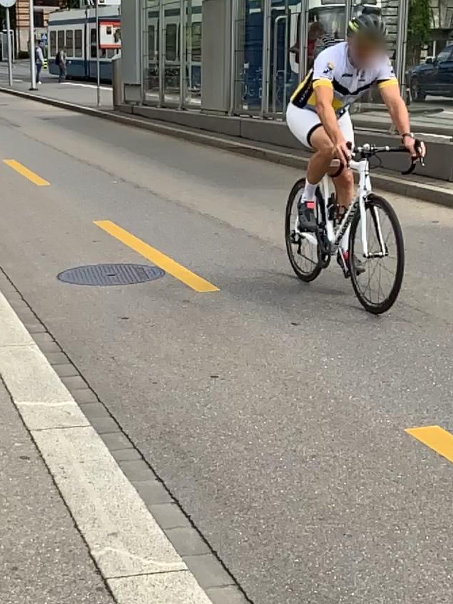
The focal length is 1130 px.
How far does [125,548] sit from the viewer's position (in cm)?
325

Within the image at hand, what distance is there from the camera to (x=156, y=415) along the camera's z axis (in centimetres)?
471

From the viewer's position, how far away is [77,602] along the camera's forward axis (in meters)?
2.92

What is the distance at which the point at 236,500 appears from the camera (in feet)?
12.8

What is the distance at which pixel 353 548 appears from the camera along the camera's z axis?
11.5 ft
